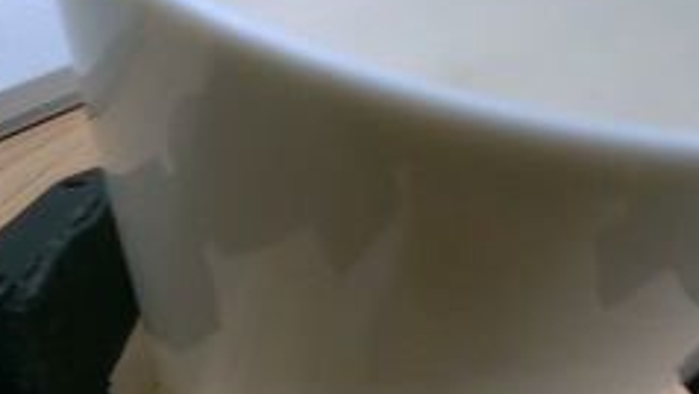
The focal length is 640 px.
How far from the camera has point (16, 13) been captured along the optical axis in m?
0.18

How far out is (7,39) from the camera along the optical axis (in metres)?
0.17

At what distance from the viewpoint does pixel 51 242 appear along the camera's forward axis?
7.7cm

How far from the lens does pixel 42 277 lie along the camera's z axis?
0.235ft

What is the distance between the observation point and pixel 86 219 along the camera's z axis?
8.3cm

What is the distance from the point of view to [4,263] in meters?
0.07

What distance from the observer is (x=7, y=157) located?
161 millimetres

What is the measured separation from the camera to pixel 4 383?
6.9cm
